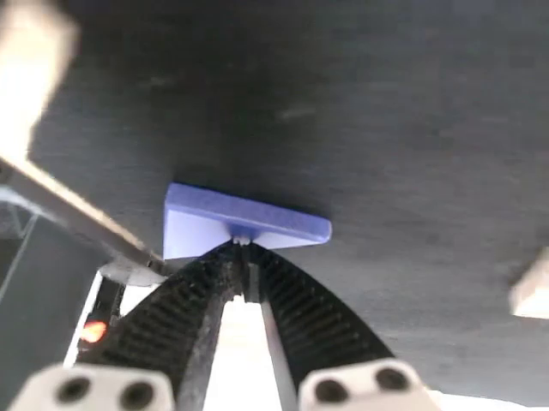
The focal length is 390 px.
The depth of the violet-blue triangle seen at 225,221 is 10 cm.
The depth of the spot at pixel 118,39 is 6 cm.
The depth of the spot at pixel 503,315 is 17 cm.
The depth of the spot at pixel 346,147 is 8 cm.
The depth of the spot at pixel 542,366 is 28 cm.
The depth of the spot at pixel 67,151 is 9 cm.
